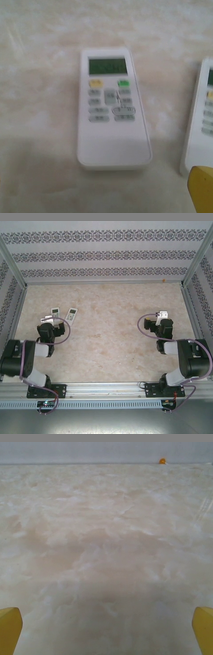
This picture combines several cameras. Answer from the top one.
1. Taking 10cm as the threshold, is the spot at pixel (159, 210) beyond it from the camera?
Yes.
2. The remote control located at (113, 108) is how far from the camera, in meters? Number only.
0.163
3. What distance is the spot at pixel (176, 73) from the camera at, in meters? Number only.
0.214
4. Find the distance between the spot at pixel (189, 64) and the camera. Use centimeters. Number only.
22.4
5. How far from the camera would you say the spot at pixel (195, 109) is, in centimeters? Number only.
16.5
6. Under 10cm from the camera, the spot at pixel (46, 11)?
No.
